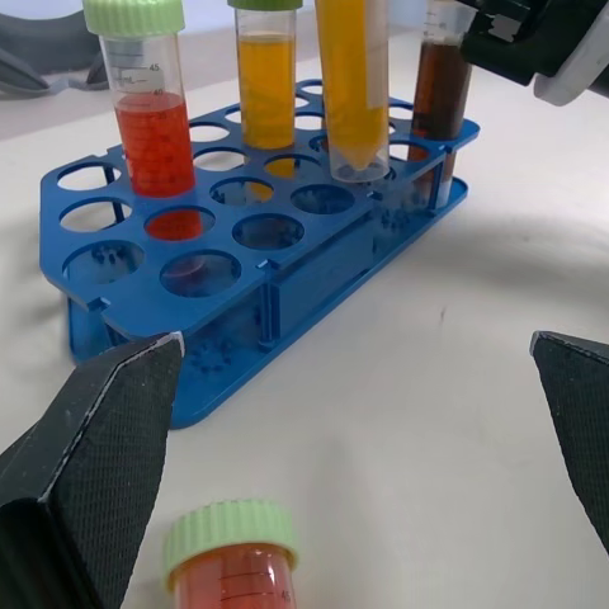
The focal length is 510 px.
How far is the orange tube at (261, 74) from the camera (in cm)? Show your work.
True size ≈ 2.7 cm
Edges: (239, 74), (294, 74)
Size in pixels = 294 - 239 = 55 px
Distance from the camera = focal length · true size / size in pixels = 510 · 2.7 / 55 = 25.0 cm
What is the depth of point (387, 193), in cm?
22.8
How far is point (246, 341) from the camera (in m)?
0.203
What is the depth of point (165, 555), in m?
0.130
